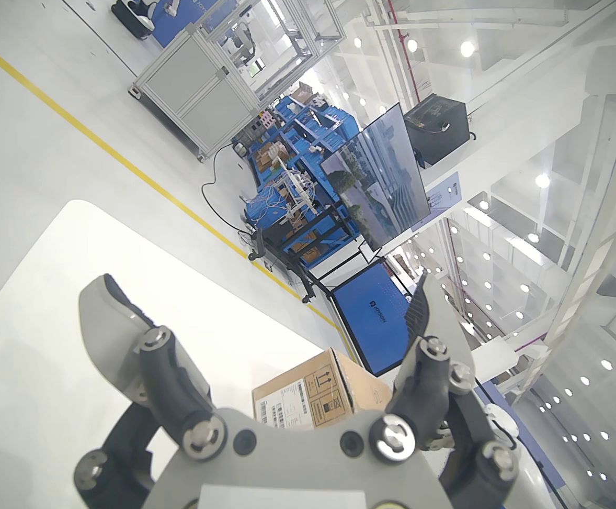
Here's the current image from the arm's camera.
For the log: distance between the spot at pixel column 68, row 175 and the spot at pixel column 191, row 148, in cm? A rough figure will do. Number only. 193
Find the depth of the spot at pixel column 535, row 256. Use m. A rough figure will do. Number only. 4.56
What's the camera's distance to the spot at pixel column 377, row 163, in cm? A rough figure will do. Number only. 233
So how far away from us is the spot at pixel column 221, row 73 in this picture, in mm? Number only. 2532
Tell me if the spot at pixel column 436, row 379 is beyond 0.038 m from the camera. Yes.
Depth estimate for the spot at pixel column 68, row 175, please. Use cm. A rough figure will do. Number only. 114
